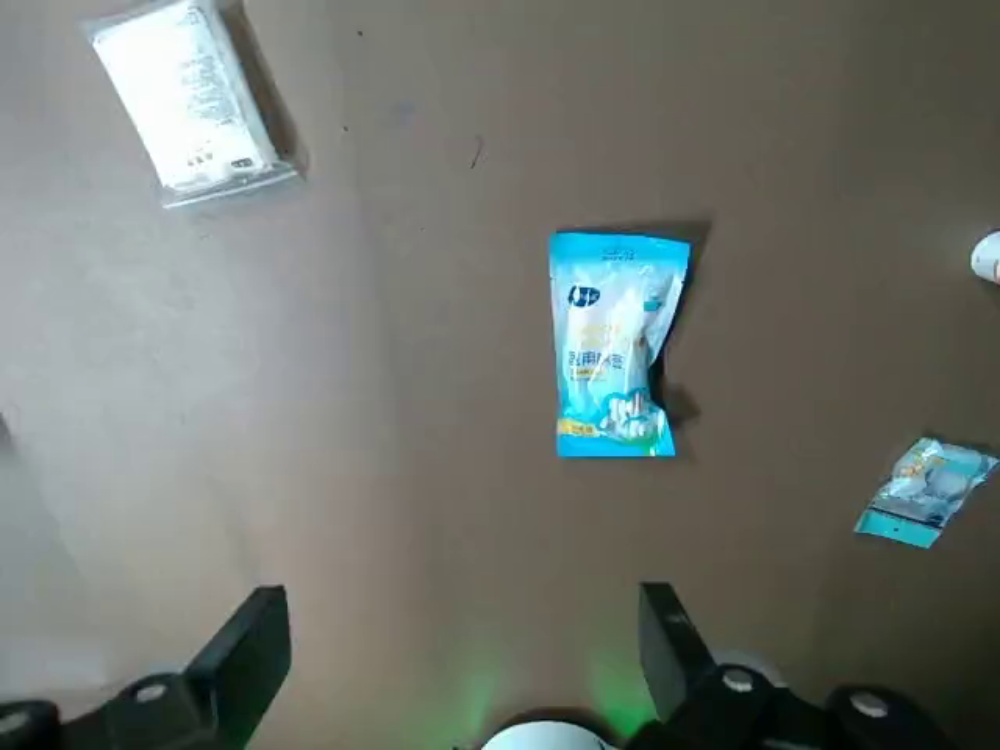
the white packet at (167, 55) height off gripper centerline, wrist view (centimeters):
up 22
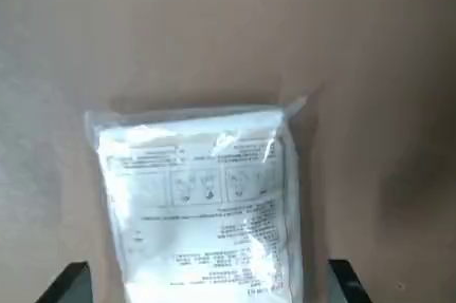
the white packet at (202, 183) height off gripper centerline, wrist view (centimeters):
up 3
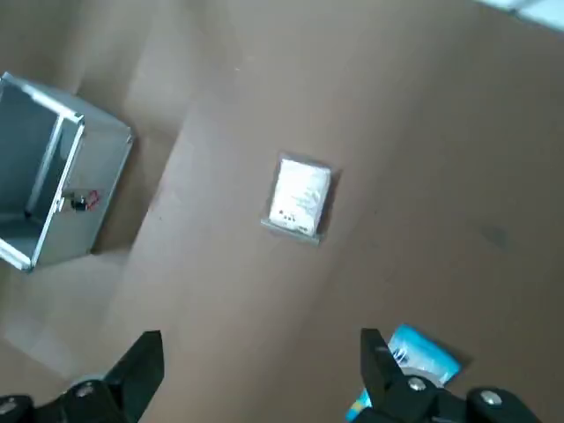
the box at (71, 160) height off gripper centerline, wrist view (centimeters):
up 9
